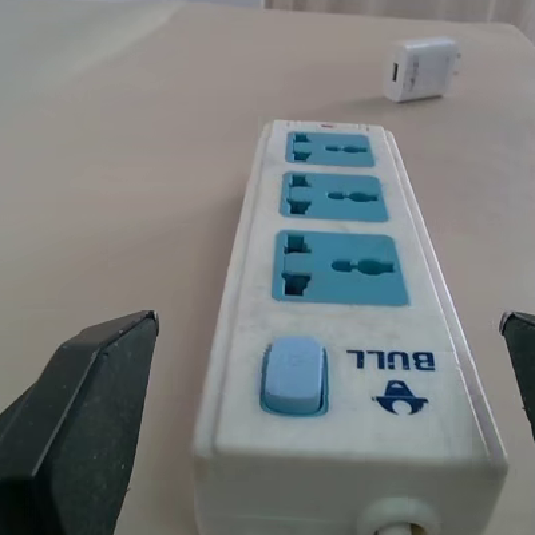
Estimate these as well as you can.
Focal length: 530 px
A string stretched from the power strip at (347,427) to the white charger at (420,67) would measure 286 mm.
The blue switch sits 97 mm from the camera.
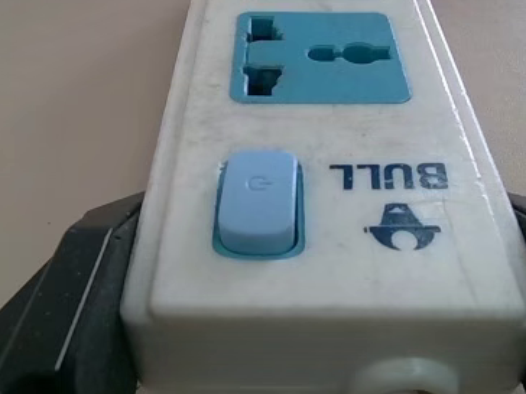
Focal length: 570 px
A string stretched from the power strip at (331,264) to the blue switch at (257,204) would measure 13 mm.
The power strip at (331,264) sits 76 mm from the camera.
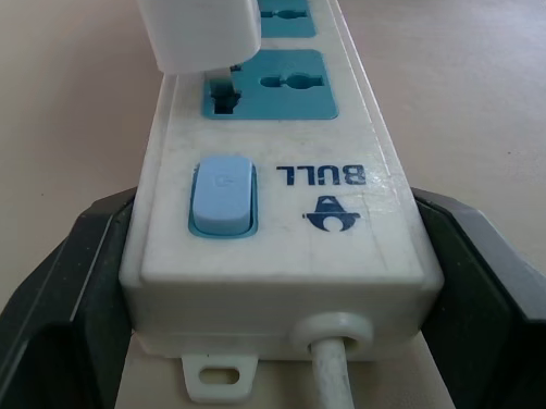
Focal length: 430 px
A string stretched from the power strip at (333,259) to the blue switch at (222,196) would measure 23 mm.
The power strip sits 74 mm from the camera.
